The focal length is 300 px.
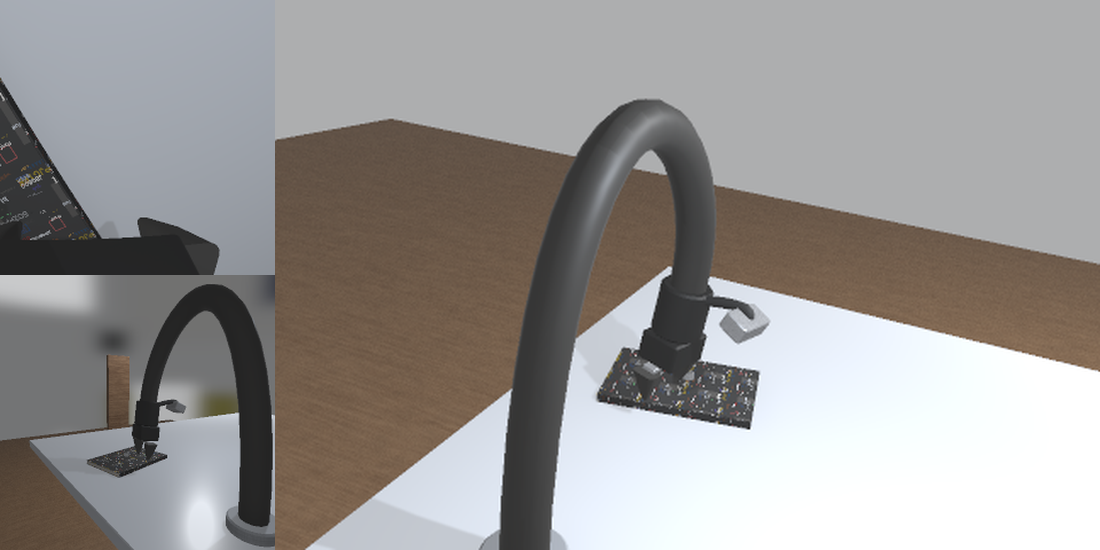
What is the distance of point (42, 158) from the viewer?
16.1cm

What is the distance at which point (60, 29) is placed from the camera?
0.488 ft

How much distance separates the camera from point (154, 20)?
0.523ft

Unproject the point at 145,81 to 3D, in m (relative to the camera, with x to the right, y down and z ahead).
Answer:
(0.005, -0.032, 0.172)

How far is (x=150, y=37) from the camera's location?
6.41 inches

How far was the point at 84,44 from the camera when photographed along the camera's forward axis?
155mm

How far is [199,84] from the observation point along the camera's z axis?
181 mm

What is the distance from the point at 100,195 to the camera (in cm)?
19.4

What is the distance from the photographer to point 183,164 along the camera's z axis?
0.200 m

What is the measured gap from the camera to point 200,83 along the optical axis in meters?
0.181
